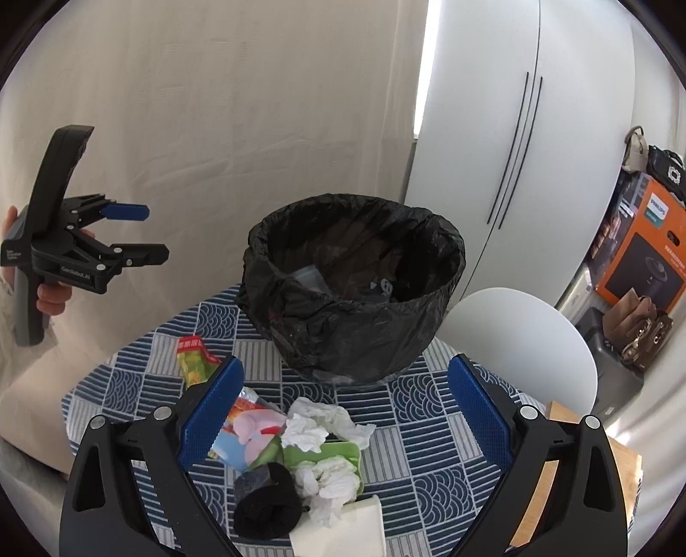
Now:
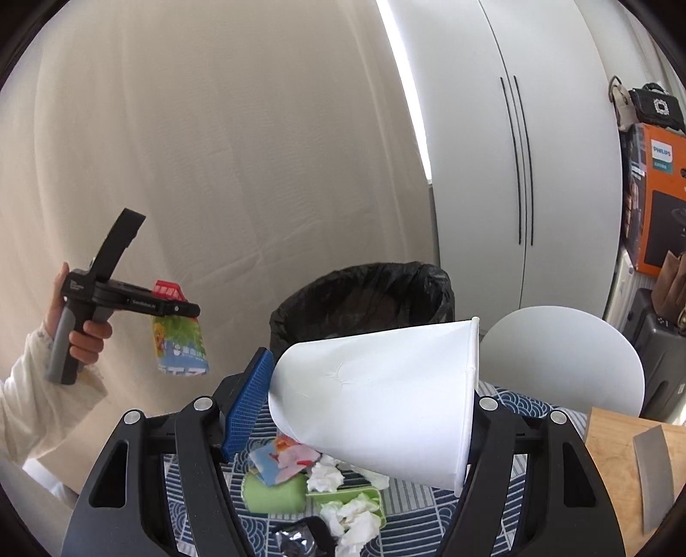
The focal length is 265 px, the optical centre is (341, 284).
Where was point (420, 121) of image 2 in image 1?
[427, 78]
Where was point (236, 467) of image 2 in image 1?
hidden
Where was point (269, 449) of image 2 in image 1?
hidden
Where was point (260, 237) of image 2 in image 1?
[236, 142]
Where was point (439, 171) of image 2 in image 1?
[429, 130]
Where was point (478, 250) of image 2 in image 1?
[444, 216]
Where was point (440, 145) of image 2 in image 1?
[439, 107]
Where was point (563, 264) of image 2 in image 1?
[524, 257]
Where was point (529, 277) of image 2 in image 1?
[487, 257]
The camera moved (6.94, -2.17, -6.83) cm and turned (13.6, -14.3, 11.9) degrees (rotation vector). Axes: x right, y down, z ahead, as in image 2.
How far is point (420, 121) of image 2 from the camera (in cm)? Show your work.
Match in image 1: (427, 78)
Lens distortion: too large to triangulate
Depth ≈ 111.0 cm
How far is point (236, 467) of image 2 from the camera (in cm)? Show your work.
Match in image 1: hidden, so can't triangulate
Depth ≈ 32.4 cm
